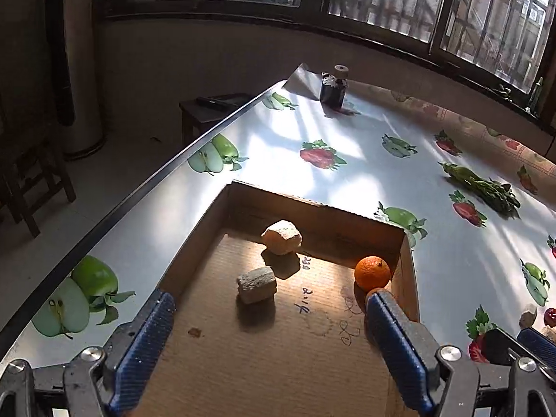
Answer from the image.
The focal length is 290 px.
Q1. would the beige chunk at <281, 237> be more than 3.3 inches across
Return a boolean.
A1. False

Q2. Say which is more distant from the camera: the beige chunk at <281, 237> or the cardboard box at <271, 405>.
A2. The more distant is the beige chunk.

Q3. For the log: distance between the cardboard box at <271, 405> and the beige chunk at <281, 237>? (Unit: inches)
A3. 6.0 inches or so.

